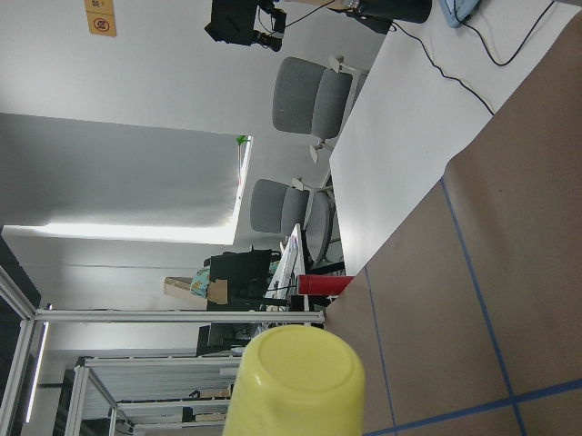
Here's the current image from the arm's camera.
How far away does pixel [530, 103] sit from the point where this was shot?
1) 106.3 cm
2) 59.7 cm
2) 59.7 cm
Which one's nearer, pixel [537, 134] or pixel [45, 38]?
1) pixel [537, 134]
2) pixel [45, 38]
1) pixel [537, 134]
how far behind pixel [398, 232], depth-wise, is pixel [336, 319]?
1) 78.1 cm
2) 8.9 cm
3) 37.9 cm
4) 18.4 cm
3) 37.9 cm
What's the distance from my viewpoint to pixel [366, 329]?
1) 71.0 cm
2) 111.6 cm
2) 111.6 cm
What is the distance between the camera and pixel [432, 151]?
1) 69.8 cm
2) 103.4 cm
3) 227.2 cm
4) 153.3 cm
2) 103.4 cm
